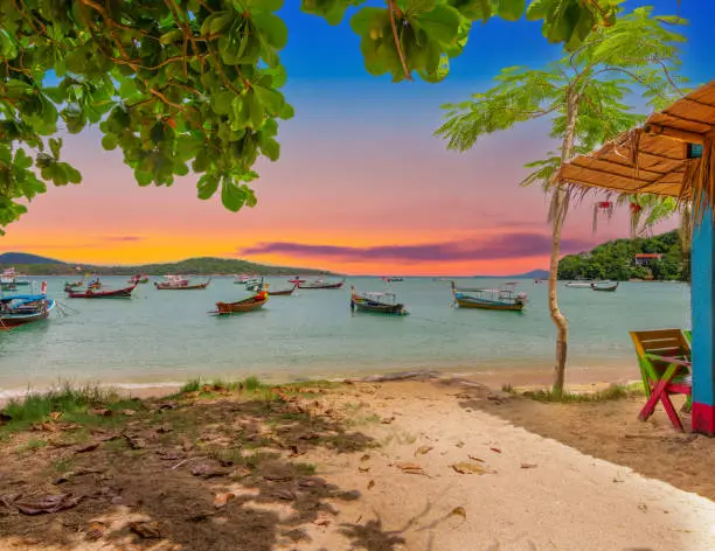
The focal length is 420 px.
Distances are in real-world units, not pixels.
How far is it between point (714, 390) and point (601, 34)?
20.2ft

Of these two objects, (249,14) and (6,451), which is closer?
(249,14)

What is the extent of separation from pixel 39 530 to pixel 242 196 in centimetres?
233

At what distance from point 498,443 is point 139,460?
355cm

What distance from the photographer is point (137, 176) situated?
2.27m

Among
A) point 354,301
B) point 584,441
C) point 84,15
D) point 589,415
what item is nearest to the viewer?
point 84,15

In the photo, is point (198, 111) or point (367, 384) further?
point (367, 384)

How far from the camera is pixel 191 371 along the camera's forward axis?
711 inches

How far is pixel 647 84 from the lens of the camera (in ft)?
26.3

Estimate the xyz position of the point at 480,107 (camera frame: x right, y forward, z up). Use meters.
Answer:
(2.43, 8.22, 3.31)

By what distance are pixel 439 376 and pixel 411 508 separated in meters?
6.45

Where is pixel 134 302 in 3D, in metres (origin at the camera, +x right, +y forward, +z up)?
(-32.83, 61.41, -4.05)

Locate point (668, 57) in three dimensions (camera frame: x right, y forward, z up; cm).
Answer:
(557, 745, 390)

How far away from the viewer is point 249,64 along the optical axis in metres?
1.52

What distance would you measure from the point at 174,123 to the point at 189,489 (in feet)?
8.34

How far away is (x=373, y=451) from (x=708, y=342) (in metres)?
3.67

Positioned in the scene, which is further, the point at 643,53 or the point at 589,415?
the point at 643,53

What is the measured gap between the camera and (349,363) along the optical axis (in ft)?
65.0

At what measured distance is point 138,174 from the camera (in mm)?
2260

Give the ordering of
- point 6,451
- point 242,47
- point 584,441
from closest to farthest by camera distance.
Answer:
point 242,47 → point 6,451 → point 584,441

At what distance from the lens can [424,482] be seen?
3.42 metres

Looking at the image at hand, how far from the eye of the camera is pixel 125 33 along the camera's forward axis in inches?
63.7

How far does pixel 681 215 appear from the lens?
19.2ft
